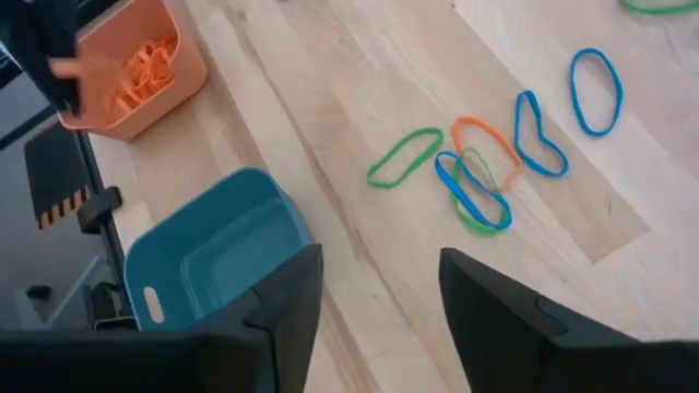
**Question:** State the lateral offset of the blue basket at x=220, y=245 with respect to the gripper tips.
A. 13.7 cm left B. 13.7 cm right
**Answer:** A

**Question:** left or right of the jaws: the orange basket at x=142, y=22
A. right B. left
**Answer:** B

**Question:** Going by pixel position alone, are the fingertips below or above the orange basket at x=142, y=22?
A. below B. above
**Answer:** A

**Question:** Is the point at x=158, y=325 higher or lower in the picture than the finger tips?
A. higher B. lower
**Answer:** B

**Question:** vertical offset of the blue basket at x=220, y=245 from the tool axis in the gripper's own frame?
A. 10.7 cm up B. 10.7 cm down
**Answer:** B

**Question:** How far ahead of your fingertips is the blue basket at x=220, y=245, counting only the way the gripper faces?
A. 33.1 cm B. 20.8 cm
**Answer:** B

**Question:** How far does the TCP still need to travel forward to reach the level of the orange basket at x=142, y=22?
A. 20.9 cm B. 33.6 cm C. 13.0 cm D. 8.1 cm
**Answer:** B

